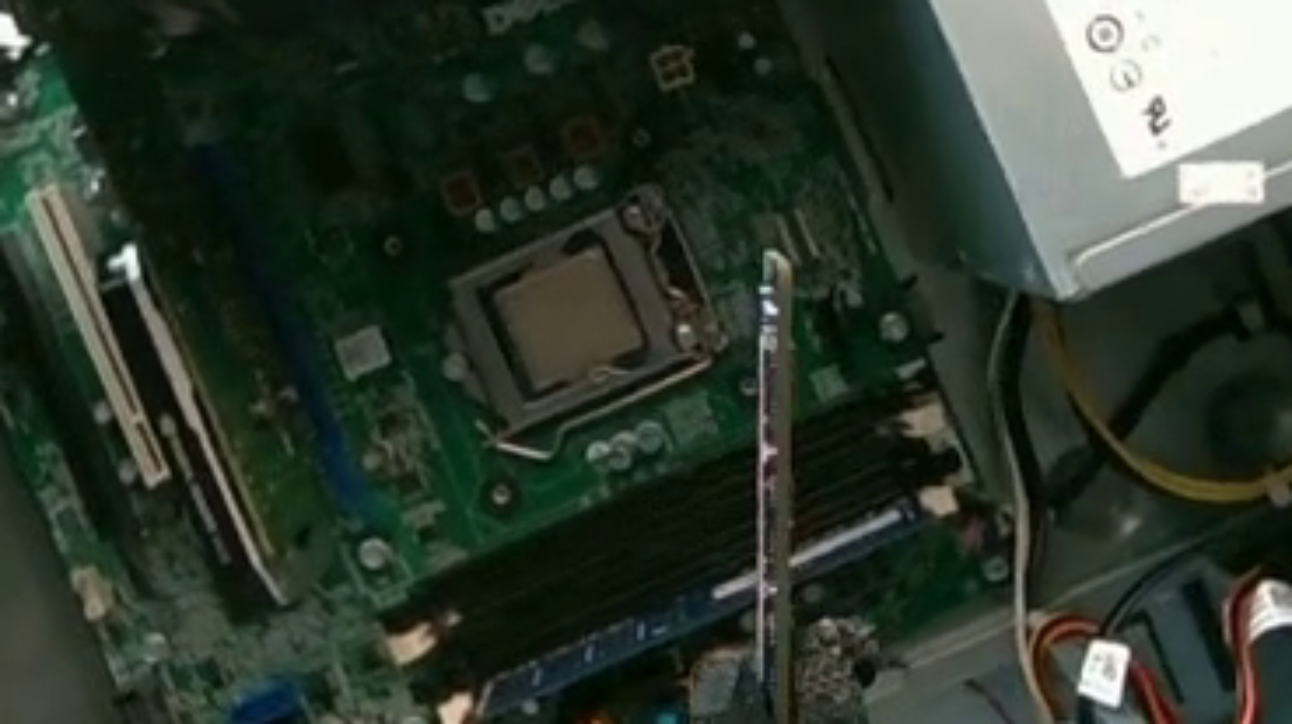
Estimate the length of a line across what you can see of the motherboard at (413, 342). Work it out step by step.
Actual size ≈ 24.5 cm
Edge pixels: (32, 488), (856, 174)
Size in the image = √((856 - 32)² + (488 - 174)²) = 882 px
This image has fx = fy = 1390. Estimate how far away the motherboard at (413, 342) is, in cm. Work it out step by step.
Depth = focal length × actual size / size in the image = 1390 × 24.5 / 882 = 38.6 cm
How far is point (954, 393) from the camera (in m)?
0.392
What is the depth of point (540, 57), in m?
0.377
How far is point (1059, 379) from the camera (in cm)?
39.4
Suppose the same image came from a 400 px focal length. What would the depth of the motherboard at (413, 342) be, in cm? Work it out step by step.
Depth = focal length × actual size / size in the image = 400 × 24.5 / 882 = 11.1 cm
